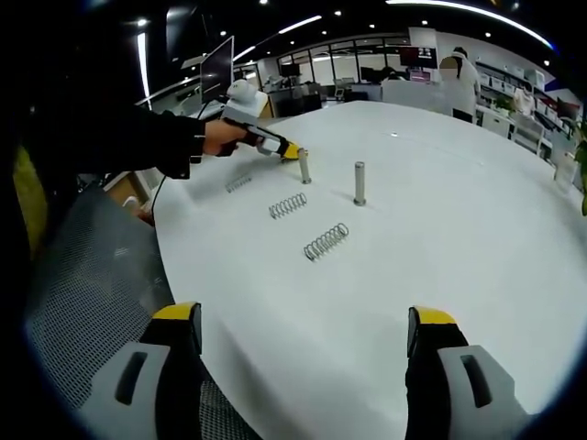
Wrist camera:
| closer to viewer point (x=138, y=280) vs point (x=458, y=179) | point (x=138, y=280) |
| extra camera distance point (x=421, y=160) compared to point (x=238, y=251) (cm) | 9.6 |
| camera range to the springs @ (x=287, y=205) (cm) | 27.5 |
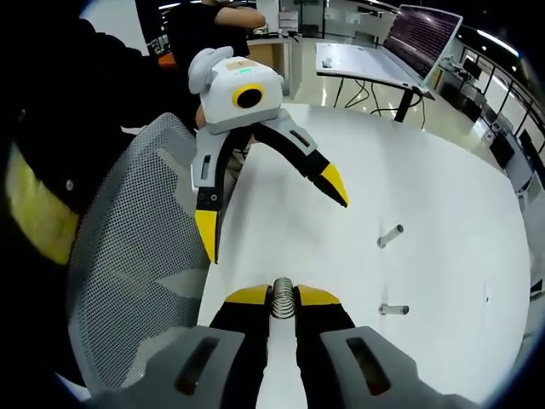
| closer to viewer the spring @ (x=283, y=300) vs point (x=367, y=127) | spring @ (x=283, y=300) |
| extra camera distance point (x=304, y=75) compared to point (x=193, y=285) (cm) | 177.4 |
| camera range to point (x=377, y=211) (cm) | 26.8 |
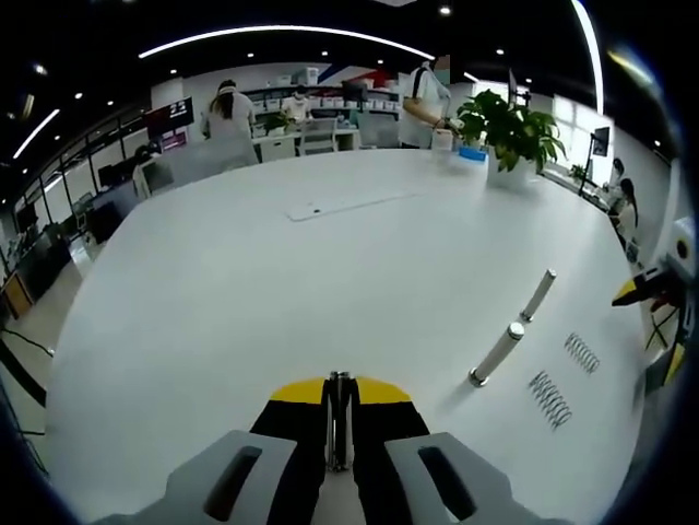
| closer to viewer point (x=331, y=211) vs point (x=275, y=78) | point (x=331, y=211) |
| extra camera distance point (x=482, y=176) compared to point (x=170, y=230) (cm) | 32.8 |
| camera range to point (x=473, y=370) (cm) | 14.3 |
